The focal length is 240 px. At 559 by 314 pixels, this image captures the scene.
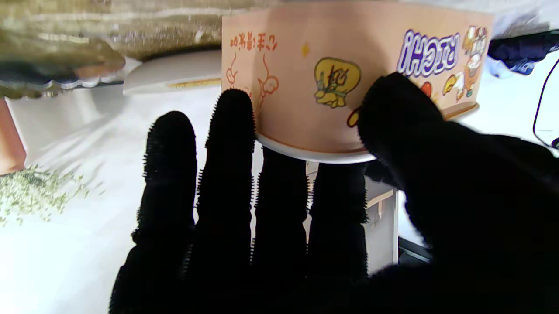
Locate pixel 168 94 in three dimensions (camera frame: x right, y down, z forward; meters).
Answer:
(-0.271, -0.161, 0.626)

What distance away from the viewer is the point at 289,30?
0.093 m

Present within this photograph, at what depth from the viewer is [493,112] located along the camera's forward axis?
119.6 centimetres

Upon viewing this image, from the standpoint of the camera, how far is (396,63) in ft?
0.313

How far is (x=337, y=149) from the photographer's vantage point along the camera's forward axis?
0.094 meters

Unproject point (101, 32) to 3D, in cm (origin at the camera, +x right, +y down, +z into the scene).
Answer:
(-12.6, -9.3, 17.6)

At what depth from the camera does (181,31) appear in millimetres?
206

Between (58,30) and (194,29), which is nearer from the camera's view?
(58,30)

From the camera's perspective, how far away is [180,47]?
0.870 feet

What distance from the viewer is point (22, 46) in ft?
0.502

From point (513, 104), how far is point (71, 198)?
1.769 metres

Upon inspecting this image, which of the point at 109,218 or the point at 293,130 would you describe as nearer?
the point at 293,130

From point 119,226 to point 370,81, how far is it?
72.1 centimetres

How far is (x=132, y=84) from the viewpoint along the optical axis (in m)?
0.290

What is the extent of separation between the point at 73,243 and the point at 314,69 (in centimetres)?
73.5

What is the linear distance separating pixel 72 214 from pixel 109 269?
0.177 metres

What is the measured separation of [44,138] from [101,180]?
0.471 ft

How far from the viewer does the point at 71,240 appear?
57.0 cm

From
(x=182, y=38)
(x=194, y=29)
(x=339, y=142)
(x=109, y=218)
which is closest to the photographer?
(x=339, y=142)

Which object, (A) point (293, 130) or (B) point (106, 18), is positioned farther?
(B) point (106, 18)

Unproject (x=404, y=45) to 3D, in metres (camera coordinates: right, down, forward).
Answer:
(0.054, -0.045, 0.096)

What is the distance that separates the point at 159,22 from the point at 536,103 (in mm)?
1584

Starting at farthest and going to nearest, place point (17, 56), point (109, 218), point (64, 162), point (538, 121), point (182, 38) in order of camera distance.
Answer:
1. point (538, 121)
2. point (109, 218)
3. point (64, 162)
4. point (182, 38)
5. point (17, 56)
